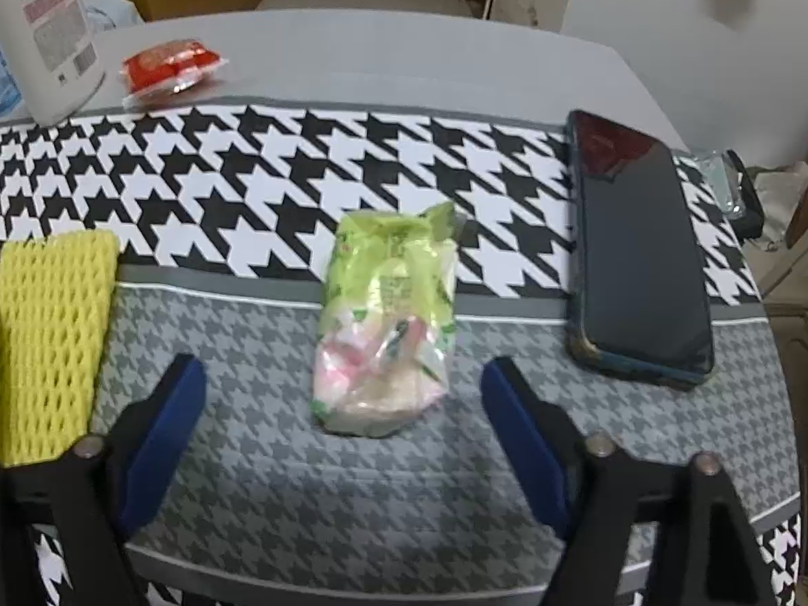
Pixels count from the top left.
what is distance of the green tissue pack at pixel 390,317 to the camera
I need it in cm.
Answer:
Depth: 12.5 cm.
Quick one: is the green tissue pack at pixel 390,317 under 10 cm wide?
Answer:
yes
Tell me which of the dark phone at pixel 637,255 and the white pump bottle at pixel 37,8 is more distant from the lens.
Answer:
It would be the white pump bottle.
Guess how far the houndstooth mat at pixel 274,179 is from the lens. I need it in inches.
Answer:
That's 8.0 in.
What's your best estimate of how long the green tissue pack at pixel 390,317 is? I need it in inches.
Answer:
Somewhere around 2.9 in.
